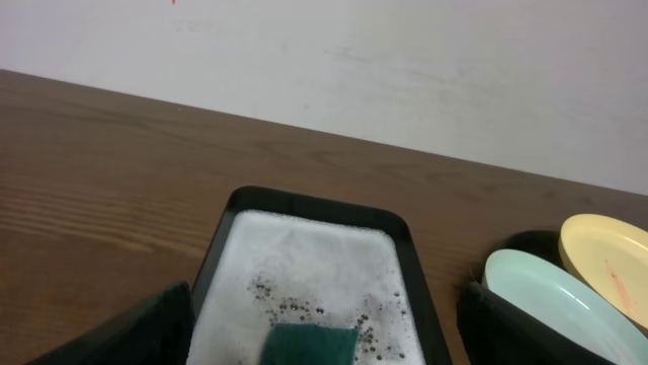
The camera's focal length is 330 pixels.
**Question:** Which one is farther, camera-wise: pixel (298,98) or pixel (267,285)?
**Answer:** My answer is pixel (298,98).

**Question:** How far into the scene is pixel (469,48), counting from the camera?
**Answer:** Approximately 54.0 cm.

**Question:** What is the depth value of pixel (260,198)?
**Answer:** I'd estimate 34.4 cm.

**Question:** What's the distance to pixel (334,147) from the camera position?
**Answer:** 56.3 cm.

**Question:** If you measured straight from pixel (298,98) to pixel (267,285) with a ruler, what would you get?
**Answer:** That's roughly 36.9 cm.

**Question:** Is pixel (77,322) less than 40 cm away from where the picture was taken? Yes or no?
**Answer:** Yes

